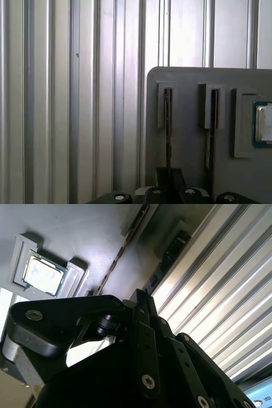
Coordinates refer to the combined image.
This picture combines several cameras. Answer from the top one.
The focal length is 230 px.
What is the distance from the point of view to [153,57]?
0.654 ft

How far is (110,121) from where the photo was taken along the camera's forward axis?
20.3 cm

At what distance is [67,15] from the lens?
20.3 centimetres

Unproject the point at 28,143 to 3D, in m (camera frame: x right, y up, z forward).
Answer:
(-0.095, -0.037, 0.208)

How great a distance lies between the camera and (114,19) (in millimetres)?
201

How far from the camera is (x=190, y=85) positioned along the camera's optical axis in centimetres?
18.9

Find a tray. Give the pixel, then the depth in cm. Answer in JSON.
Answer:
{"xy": [198, 79], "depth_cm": 18.9}

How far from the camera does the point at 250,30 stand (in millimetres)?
194

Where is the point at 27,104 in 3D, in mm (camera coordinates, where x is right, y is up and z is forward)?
(-95, -2, 207)

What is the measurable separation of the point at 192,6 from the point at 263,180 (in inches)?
6.46

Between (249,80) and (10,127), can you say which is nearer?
(249,80)

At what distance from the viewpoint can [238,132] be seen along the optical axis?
179 mm

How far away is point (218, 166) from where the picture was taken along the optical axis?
19.1 centimetres

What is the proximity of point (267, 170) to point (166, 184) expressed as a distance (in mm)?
114

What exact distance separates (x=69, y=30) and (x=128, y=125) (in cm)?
9.8

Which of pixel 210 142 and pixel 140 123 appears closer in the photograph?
pixel 210 142

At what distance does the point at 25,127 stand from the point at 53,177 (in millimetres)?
50

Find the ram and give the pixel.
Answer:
(167, 120)
